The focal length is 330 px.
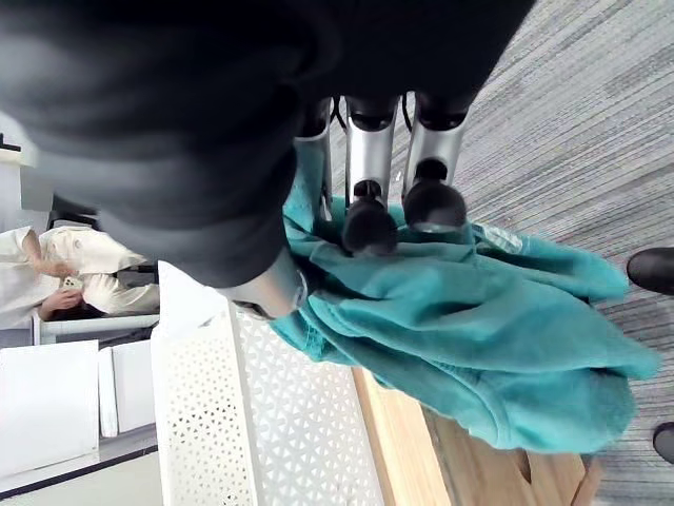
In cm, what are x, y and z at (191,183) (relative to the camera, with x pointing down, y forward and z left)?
(-1.4, 5.4, 2.1)

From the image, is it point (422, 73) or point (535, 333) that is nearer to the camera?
point (422, 73)

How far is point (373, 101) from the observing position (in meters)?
0.107

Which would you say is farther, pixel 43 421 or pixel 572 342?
pixel 43 421

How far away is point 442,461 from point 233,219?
0.927 feet

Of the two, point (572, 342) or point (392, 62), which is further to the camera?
point (572, 342)

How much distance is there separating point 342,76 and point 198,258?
4.6cm

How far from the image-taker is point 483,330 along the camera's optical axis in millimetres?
102

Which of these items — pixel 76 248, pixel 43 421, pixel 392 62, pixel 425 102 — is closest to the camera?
pixel 392 62

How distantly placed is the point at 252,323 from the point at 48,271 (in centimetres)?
121.6

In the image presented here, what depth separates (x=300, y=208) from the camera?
118mm

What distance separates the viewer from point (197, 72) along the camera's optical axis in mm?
45

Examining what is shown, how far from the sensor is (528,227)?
57.8 centimetres

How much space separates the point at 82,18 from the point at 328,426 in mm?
303

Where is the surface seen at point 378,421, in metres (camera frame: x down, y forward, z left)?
(0.136, 0.302, -0.051)

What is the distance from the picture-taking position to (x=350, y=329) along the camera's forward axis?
0.363ft

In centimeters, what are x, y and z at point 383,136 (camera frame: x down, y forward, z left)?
(-4.8, 11.8, -2.2)

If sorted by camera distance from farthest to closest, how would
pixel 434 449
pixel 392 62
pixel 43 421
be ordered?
pixel 43 421
pixel 434 449
pixel 392 62

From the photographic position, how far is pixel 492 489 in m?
0.301

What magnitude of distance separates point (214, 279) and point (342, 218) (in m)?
0.063

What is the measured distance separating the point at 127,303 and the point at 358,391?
117.8 centimetres

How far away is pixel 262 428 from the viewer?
0.833ft

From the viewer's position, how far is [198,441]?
15.90 inches
